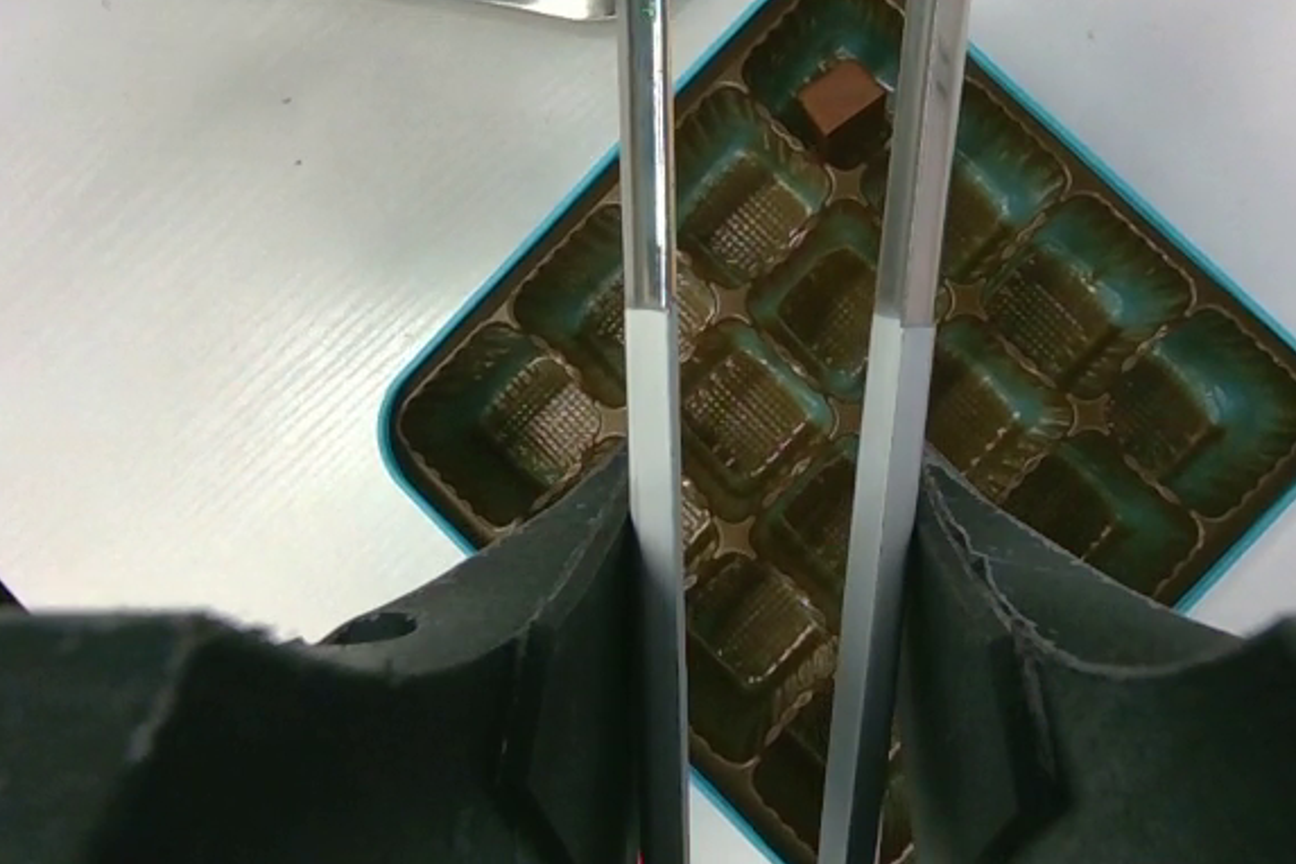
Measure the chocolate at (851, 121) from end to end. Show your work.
Actual size ≈ 2.6 cm
Opposite edges: (814, 80), (876, 150)
Size in the image = √((876 − 814)² + (150 − 80)²) = 94 px
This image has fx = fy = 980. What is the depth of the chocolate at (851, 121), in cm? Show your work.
Distance from the camera = focal length × actual size / size in the image = 980 × 2.6 / 94 = 27.1 cm
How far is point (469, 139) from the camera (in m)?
0.310
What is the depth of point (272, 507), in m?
0.307
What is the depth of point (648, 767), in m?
0.103
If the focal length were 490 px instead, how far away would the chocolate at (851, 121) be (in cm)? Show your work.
Distance from the camera = focal length × actual size / size in the image = 490 × 2.6 / 94 = 13.6 cm
